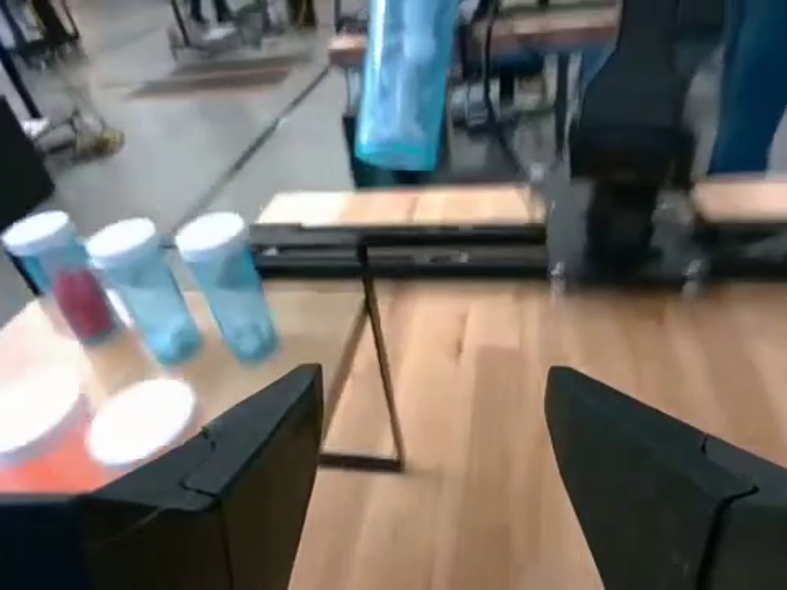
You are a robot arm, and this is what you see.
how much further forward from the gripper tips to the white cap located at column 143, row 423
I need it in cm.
1.6cm
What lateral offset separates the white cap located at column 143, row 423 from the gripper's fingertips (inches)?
2.9in to the left
